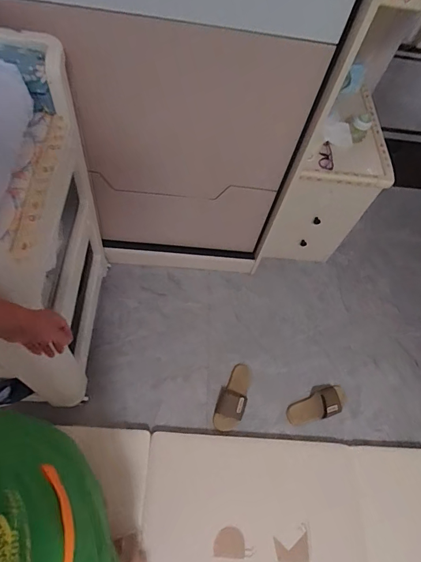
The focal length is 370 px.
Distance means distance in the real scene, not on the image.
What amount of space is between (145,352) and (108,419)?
0.854 ft

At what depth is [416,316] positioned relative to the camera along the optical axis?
5.098 ft

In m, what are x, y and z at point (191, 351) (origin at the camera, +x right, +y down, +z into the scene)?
(-0.073, 0.264, 1.398)

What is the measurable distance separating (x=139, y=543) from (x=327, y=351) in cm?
90.0

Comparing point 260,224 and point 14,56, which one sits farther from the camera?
point 260,224

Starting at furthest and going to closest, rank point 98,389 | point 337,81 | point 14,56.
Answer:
point 98,389
point 337,81
point 14,56

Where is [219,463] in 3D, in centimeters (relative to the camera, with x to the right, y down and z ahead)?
(2.9, 59.4, 120.7)

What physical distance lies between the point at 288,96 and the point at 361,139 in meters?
0.442

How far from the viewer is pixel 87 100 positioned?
102.0cm

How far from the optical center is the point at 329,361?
4.697ft

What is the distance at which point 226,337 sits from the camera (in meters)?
1.428

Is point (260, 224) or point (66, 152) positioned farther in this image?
point (260, 224)

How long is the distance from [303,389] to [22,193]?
109.8 centimetres

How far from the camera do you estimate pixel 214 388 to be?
1.340 m

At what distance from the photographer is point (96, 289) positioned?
1.282 m

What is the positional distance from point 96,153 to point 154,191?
214 millimetres

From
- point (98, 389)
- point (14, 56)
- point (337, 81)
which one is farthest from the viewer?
point (98, 389)

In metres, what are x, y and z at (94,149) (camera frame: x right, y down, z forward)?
(-0.353, -0.400, 1.126)

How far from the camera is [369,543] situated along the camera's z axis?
1158 millimetres

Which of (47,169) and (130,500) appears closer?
(47,169)

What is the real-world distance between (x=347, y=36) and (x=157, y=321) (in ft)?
3.458

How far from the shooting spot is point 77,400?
116.4 cm

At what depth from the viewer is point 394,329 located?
1.534 m
